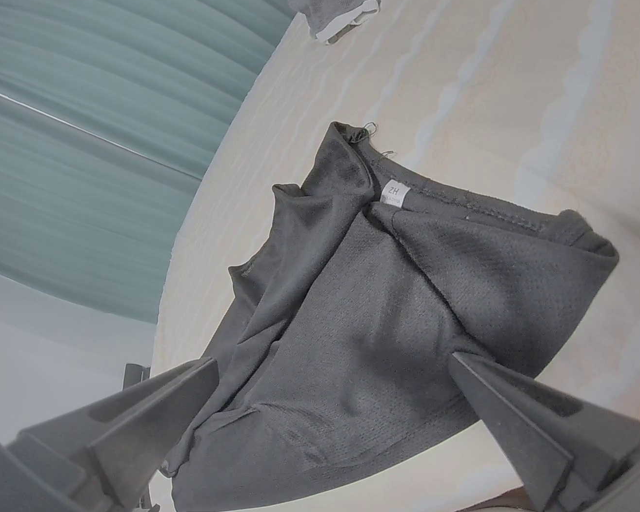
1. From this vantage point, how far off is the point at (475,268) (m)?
0.092
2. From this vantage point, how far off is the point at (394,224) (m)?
0.131
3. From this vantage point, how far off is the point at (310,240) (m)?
0.193
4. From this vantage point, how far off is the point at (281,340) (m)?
0.195
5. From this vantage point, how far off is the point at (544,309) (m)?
0.067
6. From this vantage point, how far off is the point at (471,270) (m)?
0.093
